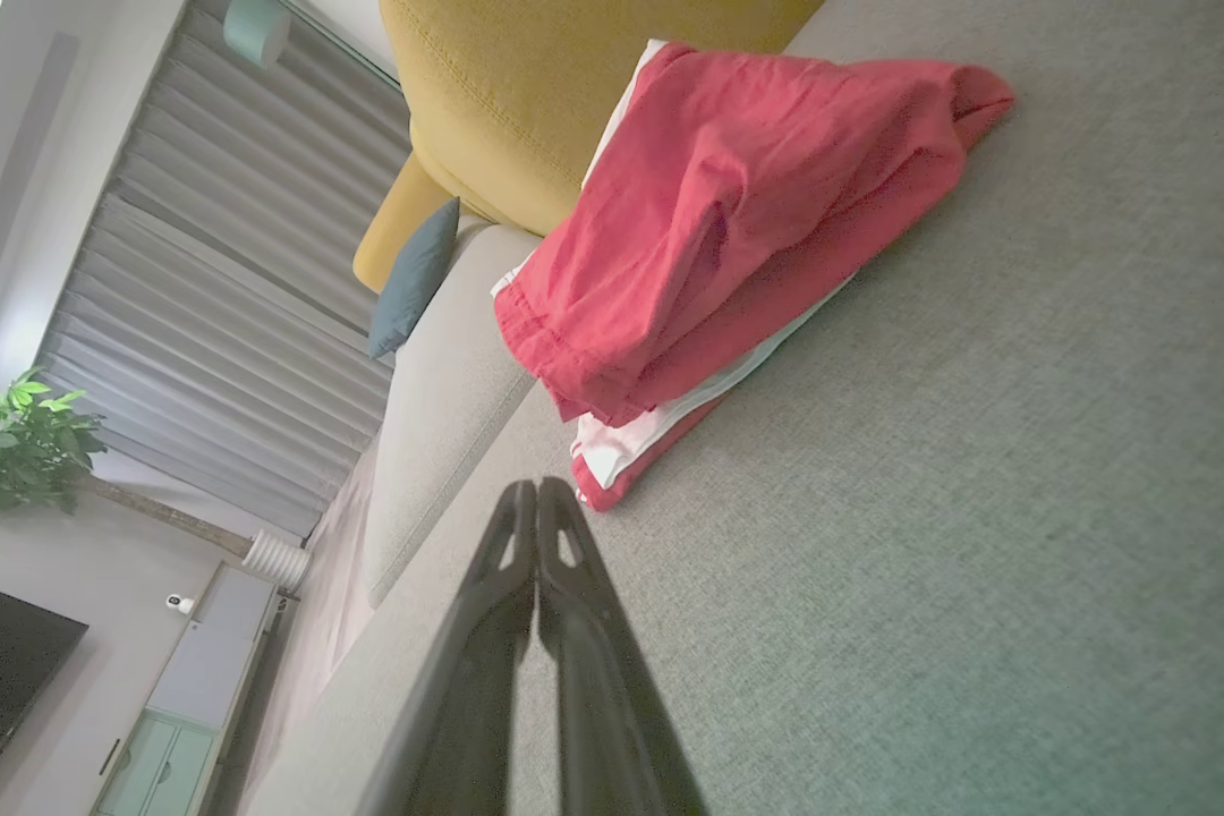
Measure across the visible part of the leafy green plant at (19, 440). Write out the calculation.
Physical span: about 66.3 cm
Edge pixels: (1, 392), (45, 506)
Span in the image = sqrt((45 - 1)^2 + (506 - 392)^2) = 122 px
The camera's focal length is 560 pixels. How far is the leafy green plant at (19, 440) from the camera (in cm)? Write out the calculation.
Distance from the camera = focal length * physical span / span in the image = 560 * 66.3 / 122 = 304.3 cm
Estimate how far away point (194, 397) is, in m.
3.762
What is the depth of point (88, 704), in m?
2.430
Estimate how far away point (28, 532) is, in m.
2.907
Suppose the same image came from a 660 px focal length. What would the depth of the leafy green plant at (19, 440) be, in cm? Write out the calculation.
Distance from the camera = focal length * physical span / span in the image = 660 * 66.3 / 122 = 358.7 cm
